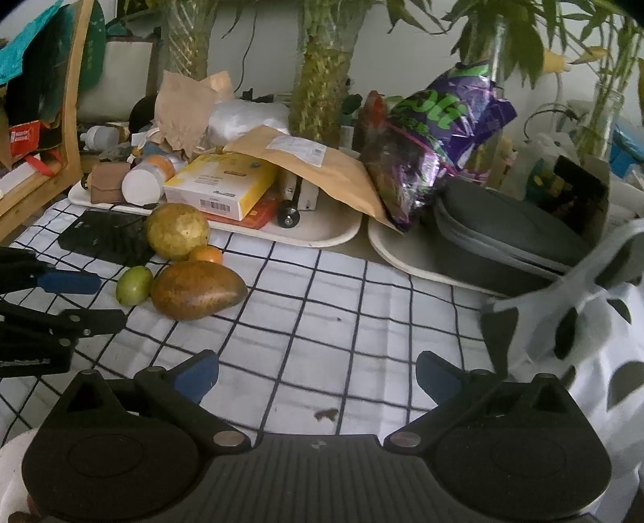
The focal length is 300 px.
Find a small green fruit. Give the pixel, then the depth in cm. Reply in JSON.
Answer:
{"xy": [133, 285], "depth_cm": 21.4}

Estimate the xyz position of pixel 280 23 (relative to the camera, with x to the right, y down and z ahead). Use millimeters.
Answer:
(-117, -772, 655)

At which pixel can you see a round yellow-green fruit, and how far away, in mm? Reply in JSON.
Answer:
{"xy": [177, 230], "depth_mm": 243}

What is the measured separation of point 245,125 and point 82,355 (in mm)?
335

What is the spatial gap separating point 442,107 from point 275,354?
0.287m

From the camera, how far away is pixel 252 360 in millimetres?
207

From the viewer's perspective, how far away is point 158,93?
0.929 ft

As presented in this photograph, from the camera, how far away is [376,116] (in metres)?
0.607

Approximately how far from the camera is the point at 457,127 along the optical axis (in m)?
0.265

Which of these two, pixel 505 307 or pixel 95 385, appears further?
pixel 505 307

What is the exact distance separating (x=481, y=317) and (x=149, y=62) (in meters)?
1.047

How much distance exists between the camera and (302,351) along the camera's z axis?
0.218 meters

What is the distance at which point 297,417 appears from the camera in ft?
0.589

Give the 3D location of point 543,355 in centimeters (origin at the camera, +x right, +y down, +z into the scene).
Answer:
(18.5, 6.2, 19.2)

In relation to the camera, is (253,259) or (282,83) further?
(282,83)

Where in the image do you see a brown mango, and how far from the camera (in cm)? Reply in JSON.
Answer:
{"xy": [199, 289], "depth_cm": 20.9}

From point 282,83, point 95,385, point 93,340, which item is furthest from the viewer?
point 282,83

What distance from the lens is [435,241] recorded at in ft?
0.912

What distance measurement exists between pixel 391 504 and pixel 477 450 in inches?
0.88

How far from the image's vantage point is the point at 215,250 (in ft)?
0.831
